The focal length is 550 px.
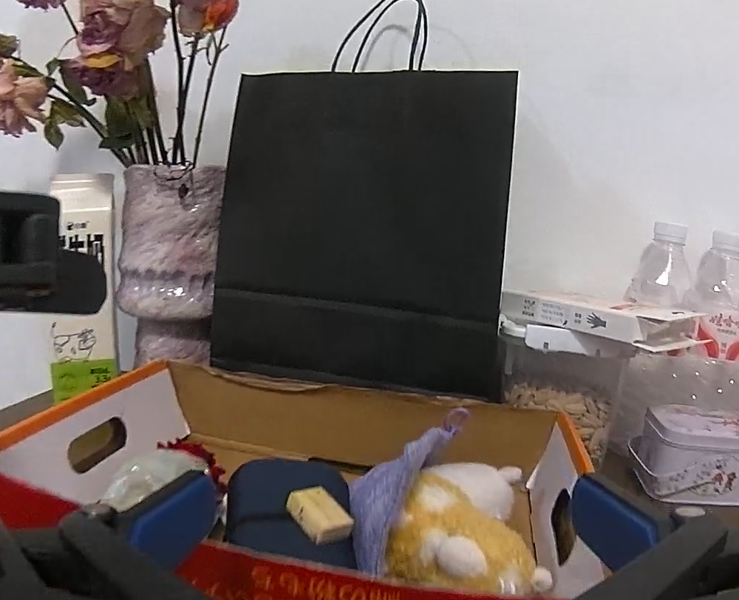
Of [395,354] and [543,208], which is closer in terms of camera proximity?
[395,354]

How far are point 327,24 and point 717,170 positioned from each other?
44.0 centimetres

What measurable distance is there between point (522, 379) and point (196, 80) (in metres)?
0.496

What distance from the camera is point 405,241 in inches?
17.49

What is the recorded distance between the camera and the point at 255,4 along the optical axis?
57.4 centimetres

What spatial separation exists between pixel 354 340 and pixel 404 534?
0.225 meters

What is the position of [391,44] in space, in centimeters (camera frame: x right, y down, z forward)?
(2.0, -27.2, 54.1)

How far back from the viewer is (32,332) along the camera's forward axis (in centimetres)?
73.1

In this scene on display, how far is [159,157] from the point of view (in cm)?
51.0

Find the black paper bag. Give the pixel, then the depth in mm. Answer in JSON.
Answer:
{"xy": [363, 227], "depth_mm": 455}

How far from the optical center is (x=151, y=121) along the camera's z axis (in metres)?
0.482

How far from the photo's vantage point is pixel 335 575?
18.7cm

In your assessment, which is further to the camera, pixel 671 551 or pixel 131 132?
pixel 131 132

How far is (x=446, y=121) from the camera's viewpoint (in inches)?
16.61

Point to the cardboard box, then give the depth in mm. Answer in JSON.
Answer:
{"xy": [113, 427], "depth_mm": 374}

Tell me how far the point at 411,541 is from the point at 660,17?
54.3 cm

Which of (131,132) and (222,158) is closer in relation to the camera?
(131,132)

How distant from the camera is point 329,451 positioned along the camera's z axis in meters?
0.430

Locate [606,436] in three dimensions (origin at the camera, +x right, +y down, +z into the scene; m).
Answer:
(0.203, 0.115, 0.432)
